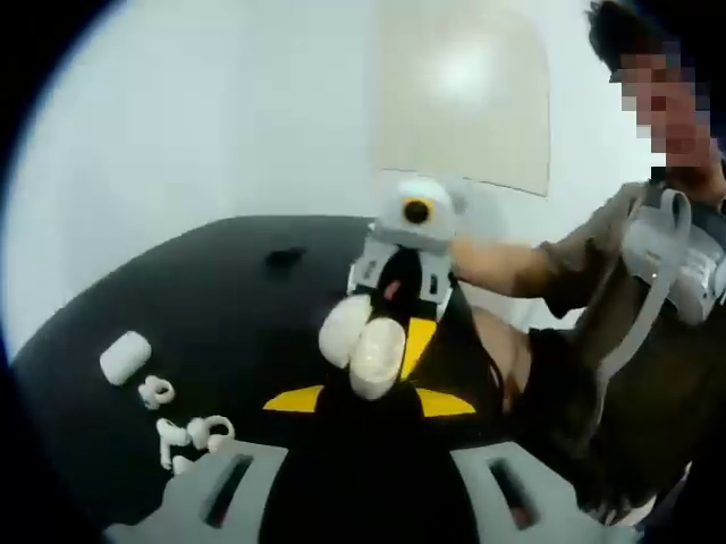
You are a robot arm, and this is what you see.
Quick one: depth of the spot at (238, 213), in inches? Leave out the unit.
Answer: 29.8
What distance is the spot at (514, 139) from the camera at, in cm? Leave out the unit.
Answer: 55.3
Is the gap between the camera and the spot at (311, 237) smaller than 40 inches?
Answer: Yes
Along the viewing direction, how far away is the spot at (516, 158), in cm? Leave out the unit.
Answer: 57.8
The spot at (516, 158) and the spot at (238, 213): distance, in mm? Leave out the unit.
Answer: 963
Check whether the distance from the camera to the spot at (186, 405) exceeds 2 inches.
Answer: Yes
